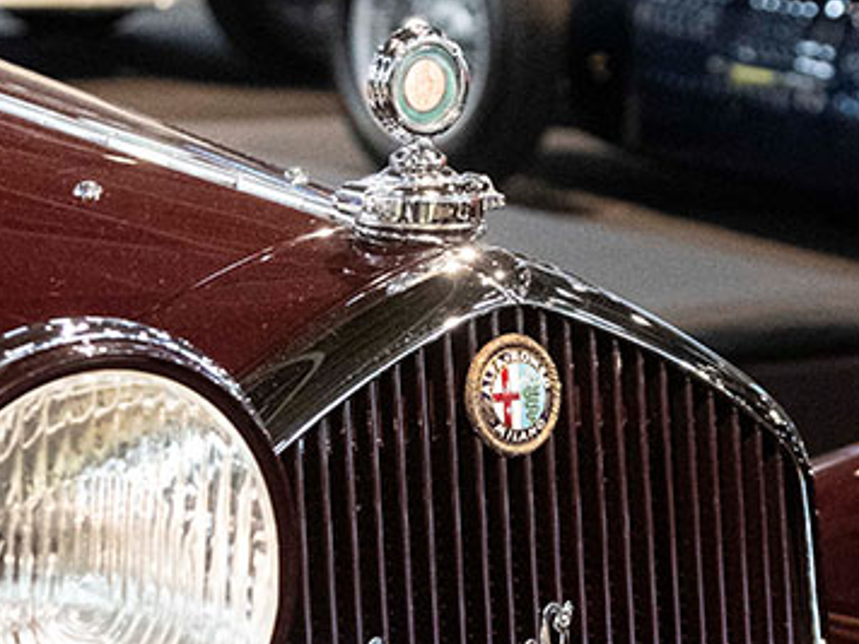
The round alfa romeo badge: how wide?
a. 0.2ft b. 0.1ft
a
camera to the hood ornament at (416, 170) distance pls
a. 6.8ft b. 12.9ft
a
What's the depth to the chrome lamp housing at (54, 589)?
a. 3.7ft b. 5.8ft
b
